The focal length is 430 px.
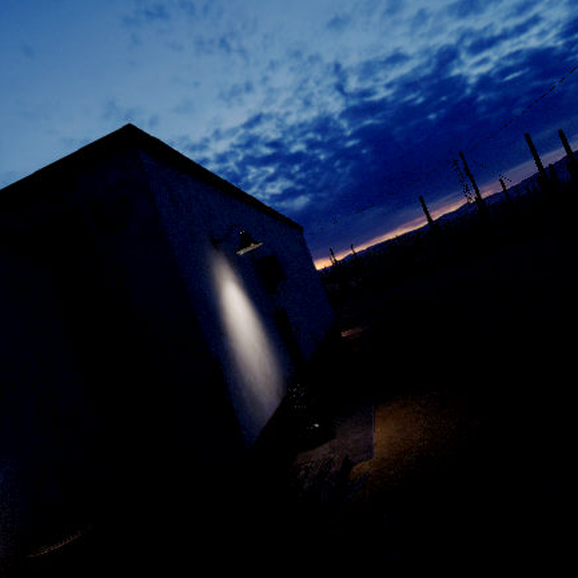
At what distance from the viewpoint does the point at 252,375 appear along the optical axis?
249 inches

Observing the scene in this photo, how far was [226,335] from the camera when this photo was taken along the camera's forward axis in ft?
19.3

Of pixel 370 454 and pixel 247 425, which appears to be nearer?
pixel 247 425

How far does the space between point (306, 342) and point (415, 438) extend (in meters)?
5.20

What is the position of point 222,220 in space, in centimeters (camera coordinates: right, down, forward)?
(-123, -125, 769)

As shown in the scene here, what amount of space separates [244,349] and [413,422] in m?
2.73

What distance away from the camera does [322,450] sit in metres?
6.61

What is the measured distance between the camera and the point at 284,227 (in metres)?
14.4

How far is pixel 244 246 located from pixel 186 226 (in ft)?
3.23

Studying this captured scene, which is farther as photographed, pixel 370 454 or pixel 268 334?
pixel 268 334

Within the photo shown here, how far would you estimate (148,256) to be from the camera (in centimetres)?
529

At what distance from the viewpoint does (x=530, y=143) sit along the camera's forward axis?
4147cm

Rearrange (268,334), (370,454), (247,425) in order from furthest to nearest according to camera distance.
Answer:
(268,334)
(370,454)
(247,425)

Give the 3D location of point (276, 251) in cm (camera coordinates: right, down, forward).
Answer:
(-35, -103, 1152)

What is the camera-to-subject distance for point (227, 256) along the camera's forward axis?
722 centimetres

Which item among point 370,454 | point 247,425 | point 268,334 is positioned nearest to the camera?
point 247,425

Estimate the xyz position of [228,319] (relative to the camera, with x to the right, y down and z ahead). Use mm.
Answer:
(-889, 437, 6208)

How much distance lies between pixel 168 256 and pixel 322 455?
3.66 m

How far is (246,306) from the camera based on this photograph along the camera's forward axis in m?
7.22

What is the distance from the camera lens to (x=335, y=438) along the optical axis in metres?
6.90

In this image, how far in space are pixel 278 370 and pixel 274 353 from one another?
0.33m

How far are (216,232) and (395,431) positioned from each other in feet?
13.7
